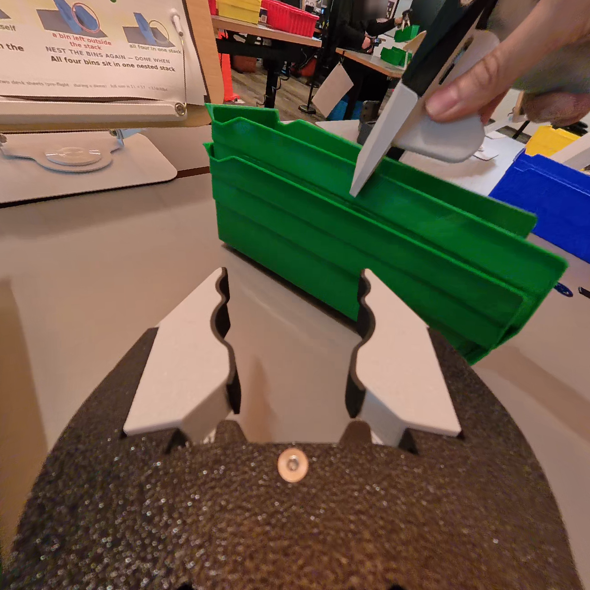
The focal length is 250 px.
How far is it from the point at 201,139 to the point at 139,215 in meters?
0.264

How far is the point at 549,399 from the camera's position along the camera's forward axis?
0.265 meters

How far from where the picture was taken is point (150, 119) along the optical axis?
0.271 metres

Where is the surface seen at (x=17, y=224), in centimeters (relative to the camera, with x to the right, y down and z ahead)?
(-29.1, -7.5, 26.0)

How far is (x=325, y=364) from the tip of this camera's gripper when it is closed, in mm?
119

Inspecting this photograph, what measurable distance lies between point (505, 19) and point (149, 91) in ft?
0.985

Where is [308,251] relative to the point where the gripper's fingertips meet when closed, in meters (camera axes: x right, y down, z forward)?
(0.012, -0.026, 0.078)

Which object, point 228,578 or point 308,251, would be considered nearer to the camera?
point 228,578

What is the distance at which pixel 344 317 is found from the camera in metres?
0.276

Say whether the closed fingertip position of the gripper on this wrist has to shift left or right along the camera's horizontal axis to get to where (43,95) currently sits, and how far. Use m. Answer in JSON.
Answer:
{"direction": "left", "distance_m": 0.218}

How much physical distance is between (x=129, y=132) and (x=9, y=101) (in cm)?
18.3

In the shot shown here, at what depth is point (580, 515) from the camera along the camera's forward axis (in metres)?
0.198

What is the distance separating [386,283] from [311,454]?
173mm

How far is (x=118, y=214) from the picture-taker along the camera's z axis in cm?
30.1

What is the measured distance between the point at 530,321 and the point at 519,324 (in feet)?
0.813

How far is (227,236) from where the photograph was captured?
28.0 cm

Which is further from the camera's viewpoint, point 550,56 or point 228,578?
point 550,56

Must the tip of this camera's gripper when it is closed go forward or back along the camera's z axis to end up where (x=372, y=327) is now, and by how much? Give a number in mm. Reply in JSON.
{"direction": "back", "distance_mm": 60}

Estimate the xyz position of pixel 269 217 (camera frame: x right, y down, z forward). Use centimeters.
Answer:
(-2.4, -7.3, 23.2)

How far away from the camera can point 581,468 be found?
0.732ft

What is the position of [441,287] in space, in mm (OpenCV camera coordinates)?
(105, -5, 178)

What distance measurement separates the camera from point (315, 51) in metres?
4.123

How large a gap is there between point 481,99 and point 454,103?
1.2cm

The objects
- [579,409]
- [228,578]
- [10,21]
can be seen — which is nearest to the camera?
[228,578]

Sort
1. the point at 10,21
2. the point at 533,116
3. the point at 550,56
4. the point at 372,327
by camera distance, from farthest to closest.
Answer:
the point at 10,21 > the point at 533,116 > the point at 550,56 > the point at 372,327

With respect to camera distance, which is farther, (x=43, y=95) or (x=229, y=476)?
(x=43, y=95)

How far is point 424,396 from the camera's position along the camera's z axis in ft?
0.221
